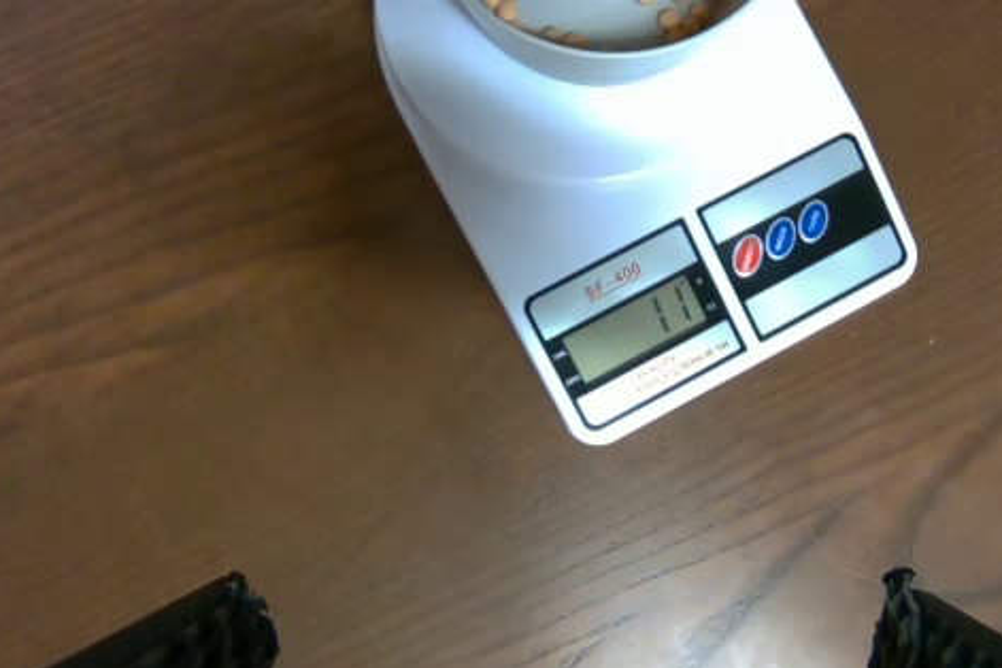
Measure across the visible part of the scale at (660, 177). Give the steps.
True span ≈ 15.1 cm
Opposite edges: (467, 236), (820, 48)
Span in the image = sqrt((820 - 467)^2 + (236 - 48)^2) = 400 px
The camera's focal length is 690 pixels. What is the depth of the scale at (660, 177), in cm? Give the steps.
Distance = focal length * true span / span in the image = 690 * 15.1 / 400 = 26.0 cm
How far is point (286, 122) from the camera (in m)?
0.271
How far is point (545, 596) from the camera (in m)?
0.271
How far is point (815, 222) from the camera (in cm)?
26.1
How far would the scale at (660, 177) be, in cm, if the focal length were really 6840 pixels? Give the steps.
Distance = focal length * true span / span in the image = 6840 * 15.1 / 400 = 258.2 cm
